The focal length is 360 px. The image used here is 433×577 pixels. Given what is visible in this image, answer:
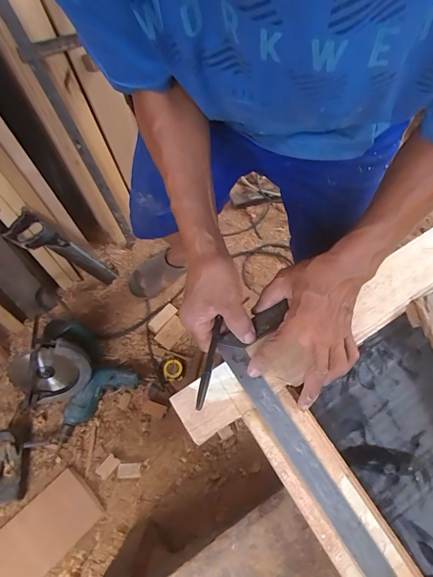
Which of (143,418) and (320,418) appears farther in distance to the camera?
(143,418)

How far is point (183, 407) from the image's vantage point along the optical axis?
40.0 cm

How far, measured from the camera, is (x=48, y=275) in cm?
109.2

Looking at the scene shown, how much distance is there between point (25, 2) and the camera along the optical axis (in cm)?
85.6

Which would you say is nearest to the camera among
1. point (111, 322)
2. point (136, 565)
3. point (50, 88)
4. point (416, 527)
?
point (416, 527)

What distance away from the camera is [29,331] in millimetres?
1077

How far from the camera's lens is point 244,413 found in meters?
0.399

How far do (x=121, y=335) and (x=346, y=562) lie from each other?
34.70 inches

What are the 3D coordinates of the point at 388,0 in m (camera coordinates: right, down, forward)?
(0.112, -0.186, 0.239)

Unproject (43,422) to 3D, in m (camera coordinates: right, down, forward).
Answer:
(-0.469, 0.365, 0.984)

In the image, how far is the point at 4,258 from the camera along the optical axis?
3.201 feet

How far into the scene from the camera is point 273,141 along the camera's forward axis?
0.565m

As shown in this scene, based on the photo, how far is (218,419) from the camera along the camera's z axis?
396 mm

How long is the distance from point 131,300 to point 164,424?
0.399 m

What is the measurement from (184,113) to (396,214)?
0.870 feet

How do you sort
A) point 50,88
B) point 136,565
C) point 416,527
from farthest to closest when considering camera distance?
point 50,88 > point 136,565 > point 416,527

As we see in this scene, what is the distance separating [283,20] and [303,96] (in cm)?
9.4

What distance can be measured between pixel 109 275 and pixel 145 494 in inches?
25.49

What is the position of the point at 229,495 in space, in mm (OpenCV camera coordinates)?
(34, 533, 899)

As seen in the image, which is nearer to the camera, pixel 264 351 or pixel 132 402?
pixel 264 351

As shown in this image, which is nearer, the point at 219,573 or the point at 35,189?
the point at 219,573

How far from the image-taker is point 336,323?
1.273ft

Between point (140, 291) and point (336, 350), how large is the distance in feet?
2.861
